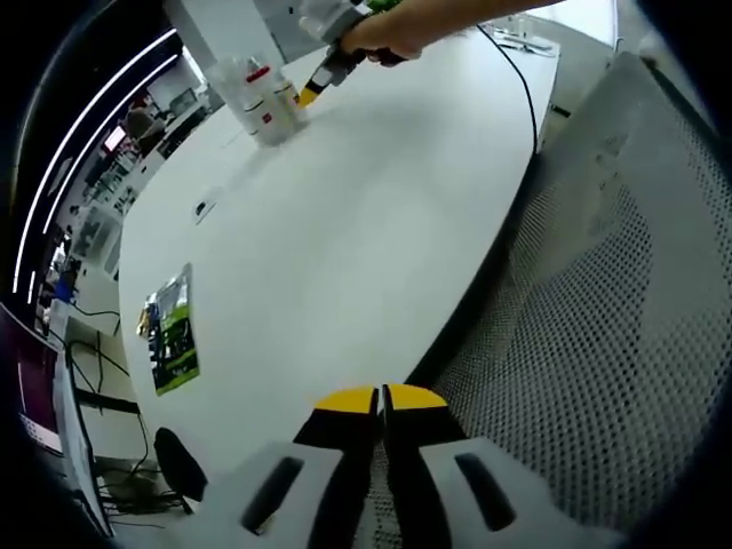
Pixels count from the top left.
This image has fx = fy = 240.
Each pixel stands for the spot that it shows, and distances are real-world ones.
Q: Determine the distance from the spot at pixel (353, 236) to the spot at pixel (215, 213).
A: Approximately 240 millimeters.
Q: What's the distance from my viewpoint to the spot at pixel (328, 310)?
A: Approximately 188 millimeters.
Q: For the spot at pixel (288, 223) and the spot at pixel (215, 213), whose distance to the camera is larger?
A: The spot at pixel (215, 213).
